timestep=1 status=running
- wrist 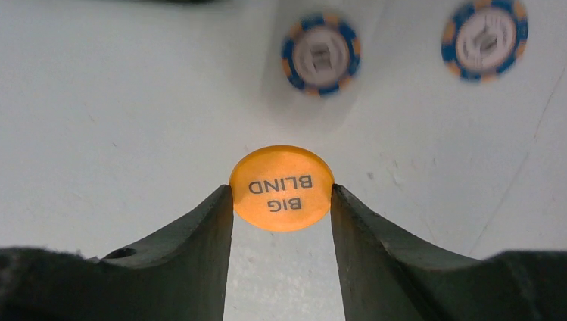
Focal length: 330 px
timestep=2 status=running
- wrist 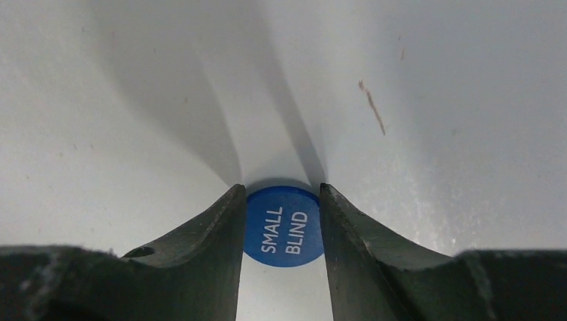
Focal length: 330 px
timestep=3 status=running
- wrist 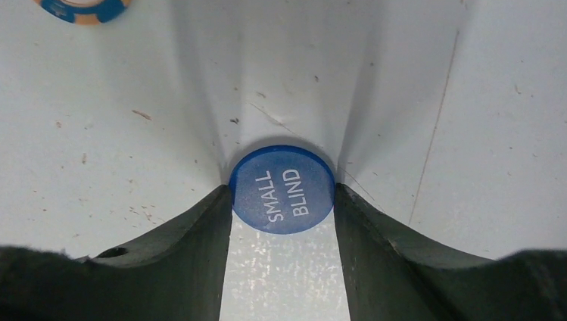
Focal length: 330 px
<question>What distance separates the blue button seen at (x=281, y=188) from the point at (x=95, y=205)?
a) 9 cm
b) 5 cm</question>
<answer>a</answer>
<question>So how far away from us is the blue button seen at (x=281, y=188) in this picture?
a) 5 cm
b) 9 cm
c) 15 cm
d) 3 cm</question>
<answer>c</answer>
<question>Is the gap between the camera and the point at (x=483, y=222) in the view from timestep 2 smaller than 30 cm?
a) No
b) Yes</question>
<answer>b</answer>
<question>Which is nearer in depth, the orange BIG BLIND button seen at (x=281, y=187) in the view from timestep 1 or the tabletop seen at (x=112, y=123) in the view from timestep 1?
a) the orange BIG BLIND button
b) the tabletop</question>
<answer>a</answer>
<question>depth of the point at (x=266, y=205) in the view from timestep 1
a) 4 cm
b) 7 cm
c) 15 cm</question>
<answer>c</answer>
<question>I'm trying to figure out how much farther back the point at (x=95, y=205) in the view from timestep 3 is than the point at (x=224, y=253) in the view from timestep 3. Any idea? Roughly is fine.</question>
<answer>3 cm</answer>
